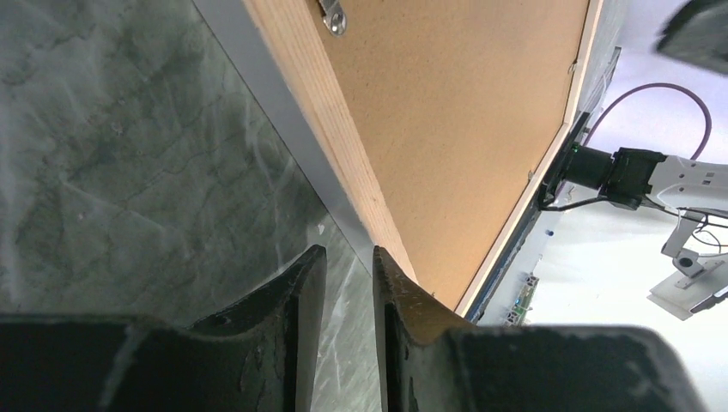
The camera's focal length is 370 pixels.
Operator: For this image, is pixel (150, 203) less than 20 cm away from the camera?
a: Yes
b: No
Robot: a
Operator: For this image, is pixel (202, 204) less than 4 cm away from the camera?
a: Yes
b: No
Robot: b
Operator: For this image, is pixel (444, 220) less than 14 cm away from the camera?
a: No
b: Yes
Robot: a
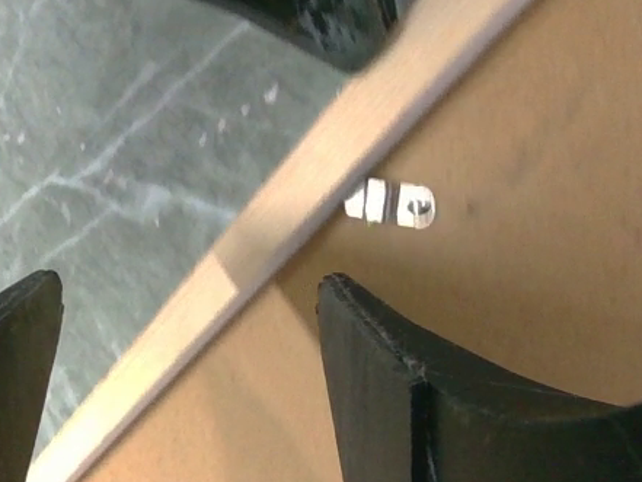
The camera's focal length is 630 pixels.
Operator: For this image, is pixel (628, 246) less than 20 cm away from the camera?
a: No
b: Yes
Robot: b
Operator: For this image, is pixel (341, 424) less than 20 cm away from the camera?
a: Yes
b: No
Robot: a
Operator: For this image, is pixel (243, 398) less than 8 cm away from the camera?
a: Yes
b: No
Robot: b
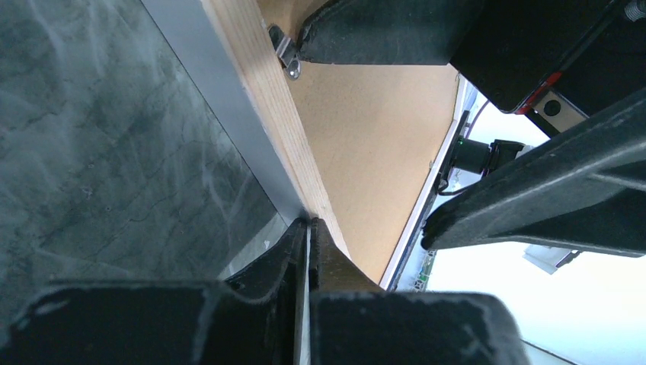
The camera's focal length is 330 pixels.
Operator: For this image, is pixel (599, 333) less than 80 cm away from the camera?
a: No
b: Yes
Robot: a
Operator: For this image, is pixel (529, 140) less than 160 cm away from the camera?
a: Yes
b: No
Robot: a
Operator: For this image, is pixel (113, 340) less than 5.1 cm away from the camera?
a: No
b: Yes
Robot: b
